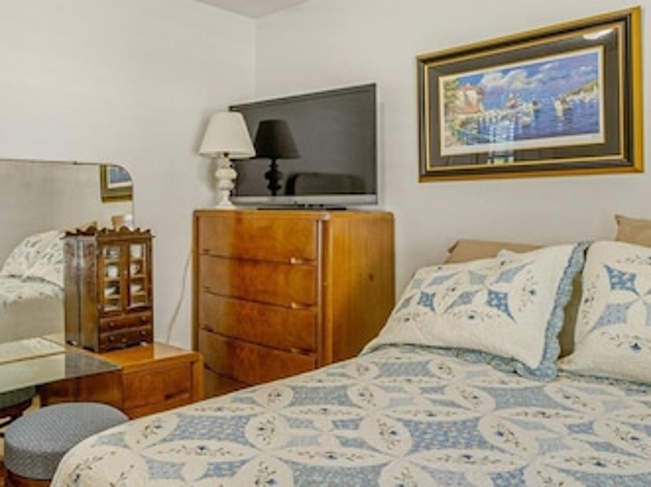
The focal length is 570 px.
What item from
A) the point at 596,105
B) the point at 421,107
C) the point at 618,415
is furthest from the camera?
the point at 421,107

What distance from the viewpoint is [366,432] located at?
4.57 feet

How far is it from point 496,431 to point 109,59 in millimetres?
2572

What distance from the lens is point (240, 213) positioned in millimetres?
3046

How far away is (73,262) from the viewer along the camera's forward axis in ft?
8.86

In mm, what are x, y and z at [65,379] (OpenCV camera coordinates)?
(-1113, 582, 2358)

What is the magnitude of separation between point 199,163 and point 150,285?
0.93 meters

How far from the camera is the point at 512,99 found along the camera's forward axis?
8.77 ft

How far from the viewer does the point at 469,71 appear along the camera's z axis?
2.79 m

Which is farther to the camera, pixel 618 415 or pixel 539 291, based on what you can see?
pixel 539 291

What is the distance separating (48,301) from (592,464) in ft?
7.74

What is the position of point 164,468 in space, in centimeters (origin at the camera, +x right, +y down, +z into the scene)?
(-33, 46, 116)

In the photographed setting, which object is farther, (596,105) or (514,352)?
(596,105)

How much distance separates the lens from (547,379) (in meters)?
1.88

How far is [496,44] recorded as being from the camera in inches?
106

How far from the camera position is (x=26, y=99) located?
256 cm

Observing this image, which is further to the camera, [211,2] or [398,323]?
[211,2]

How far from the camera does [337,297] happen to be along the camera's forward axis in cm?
276

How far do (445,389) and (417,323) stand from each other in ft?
1.41

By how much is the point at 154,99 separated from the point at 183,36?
1.50ft

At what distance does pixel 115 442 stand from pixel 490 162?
2086 mm

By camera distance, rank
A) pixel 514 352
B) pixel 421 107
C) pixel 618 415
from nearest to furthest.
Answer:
pixel 618 415, pixel 514 352, pixel 421 107

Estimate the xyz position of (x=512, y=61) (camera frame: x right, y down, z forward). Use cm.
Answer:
(81, -82, 266)
